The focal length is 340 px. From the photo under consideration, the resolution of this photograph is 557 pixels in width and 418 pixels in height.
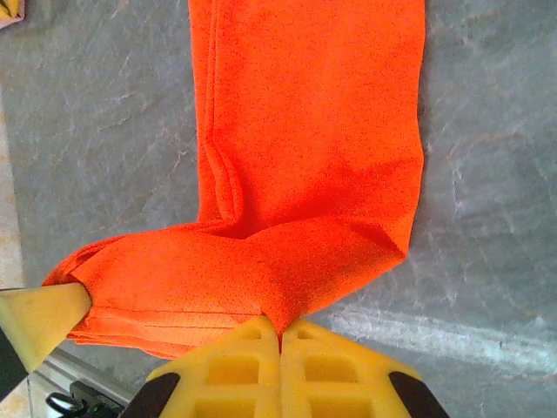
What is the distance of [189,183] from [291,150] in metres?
0.11

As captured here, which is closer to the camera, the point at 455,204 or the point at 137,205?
the point at 455,204

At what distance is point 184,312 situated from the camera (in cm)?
12.5

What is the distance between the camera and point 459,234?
0.532 feet

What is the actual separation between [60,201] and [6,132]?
21.6 centimetres

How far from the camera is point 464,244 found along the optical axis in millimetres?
162

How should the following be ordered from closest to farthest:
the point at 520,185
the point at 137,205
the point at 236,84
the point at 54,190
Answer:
the point at 520,185
the point at 236,84
the point at 137,205
the point at 54,190

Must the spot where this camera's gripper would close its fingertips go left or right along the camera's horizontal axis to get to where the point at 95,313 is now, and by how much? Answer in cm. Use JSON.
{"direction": "left", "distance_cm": 9.1}

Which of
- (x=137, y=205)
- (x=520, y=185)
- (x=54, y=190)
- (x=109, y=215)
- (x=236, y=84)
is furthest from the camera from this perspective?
(x=54, y=190)

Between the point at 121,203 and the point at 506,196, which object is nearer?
the point at 506,196

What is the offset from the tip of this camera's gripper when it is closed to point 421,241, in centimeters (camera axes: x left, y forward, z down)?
(-7.1, 8.0, -1.7)

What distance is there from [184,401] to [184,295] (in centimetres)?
7.3

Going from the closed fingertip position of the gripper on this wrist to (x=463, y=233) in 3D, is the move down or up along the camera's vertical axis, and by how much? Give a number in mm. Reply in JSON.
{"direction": "up", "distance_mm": 22}

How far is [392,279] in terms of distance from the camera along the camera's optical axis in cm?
18.4

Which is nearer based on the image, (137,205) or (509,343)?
(509,343)

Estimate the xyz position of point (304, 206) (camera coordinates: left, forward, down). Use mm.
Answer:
(-13, 204, 0)

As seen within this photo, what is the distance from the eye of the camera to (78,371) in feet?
1.51

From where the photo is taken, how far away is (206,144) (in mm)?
243

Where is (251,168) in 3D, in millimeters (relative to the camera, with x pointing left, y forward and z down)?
(21, 229, -25)

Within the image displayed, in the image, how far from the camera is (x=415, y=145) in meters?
0.17

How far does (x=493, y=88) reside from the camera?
5.85 inches

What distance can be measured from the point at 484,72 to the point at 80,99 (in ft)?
1.31

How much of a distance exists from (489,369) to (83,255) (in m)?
0.21

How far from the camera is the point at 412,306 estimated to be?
0.589 feet

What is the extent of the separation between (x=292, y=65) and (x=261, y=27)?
1.39 inches

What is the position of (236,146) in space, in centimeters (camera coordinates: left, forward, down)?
(3.2, 23.4, -4.1)

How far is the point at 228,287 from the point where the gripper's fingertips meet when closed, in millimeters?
30
